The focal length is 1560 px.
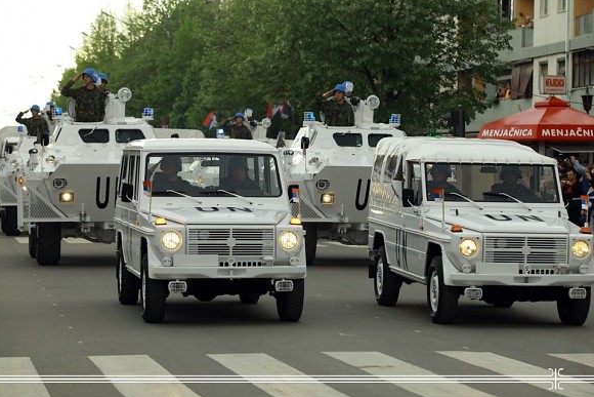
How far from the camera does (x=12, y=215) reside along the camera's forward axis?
36.9 m

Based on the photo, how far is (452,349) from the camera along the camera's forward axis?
14.7 metres

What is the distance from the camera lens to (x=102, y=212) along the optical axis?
2614 cm

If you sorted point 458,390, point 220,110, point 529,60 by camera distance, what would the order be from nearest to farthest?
point 458,390 < point 529,60 < point 220,110

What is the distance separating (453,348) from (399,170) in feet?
14.8

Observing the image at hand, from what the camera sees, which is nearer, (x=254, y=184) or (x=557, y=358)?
(x=557, y=358)

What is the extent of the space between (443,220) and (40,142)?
11.4 metres

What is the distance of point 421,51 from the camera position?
161 ft

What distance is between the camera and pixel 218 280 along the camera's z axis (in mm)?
16596

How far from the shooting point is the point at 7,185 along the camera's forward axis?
34.7m

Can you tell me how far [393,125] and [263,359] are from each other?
15977 millimetres

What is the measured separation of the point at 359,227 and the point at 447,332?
1112cm

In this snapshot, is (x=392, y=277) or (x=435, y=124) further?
(x=435, y=124)

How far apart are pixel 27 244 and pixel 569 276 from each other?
62.8 ft

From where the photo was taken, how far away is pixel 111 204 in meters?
26.1

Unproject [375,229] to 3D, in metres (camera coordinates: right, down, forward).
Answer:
(1.00, 0.39, 19.95)

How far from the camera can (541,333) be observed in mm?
16286

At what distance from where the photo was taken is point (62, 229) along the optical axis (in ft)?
87.1

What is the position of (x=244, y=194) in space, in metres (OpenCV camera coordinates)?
(-0.60, -0.05, 17.66)

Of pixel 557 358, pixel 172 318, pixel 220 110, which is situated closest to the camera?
pixel 557 358

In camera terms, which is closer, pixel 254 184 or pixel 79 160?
pixel 254 184

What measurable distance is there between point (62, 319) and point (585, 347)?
580cm

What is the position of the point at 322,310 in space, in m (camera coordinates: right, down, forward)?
(0.30, 1.34, 18.63)
